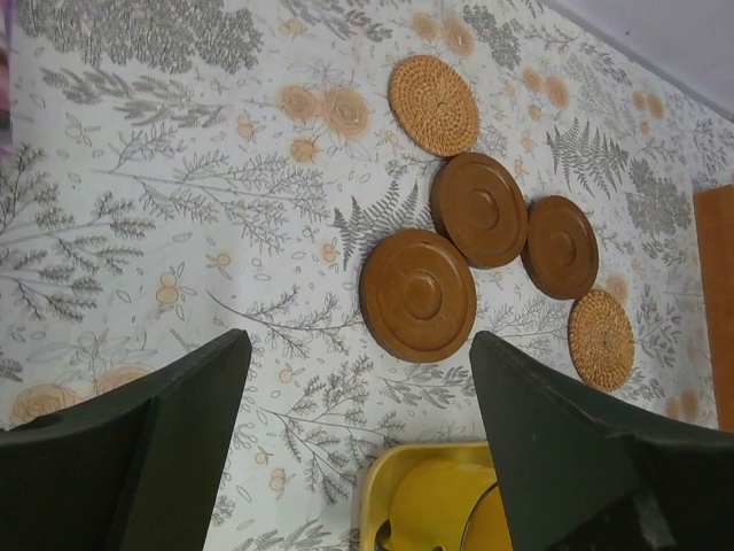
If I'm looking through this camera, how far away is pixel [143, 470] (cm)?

7.9 centimeters

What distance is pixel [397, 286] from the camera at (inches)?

13.9 inches

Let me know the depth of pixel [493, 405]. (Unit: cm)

12.2 centimeters

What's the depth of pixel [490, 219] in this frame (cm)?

41.5 centimeters

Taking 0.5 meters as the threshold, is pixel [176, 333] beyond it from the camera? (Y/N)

N

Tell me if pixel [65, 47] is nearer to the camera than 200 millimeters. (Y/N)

N

